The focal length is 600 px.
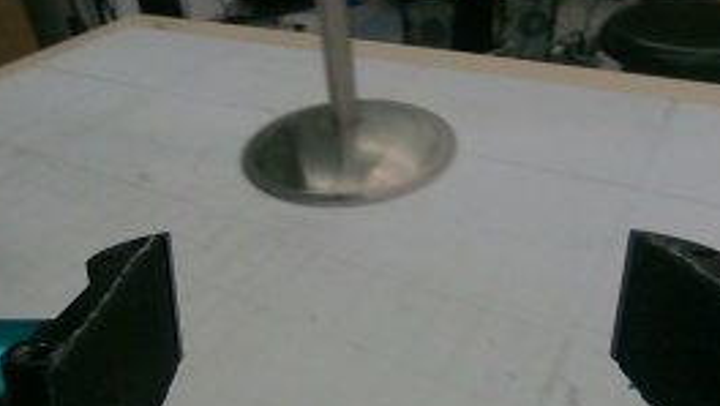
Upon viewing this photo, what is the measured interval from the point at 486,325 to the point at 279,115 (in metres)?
0.267

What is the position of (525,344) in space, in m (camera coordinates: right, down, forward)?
(0.072, 0.062, 0.257)

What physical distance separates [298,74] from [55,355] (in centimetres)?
49.7

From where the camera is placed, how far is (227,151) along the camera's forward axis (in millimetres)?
429

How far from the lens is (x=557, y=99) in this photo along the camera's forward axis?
1.508ft

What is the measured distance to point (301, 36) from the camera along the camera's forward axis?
0.634 metres

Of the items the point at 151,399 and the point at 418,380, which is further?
the point at 418,380

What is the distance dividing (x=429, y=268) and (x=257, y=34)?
43.5cm

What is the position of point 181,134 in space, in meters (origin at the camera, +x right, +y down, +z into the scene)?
(-0.139, -0.053, 0.458)

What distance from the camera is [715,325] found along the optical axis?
81 mm

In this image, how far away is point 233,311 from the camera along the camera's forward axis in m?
0.287

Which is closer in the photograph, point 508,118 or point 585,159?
point 585,159

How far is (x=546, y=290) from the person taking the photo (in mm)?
284

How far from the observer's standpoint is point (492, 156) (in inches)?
15.55

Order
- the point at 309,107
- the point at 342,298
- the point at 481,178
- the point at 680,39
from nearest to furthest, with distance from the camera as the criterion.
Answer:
the point at 342,298
the point at 481,178
the point at 309,107
the point at 680,39

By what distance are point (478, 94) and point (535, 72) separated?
6.4 centimetres

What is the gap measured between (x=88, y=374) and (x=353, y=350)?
0.653ft

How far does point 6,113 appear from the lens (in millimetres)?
525

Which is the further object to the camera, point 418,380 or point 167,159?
point 167,159

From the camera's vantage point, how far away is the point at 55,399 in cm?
6.2

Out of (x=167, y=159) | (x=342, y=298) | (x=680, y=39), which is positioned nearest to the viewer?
(x=342, y=298)

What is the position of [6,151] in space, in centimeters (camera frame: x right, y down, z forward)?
(-28.1, -4.1, 46.2)

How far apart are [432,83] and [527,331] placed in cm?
28.6
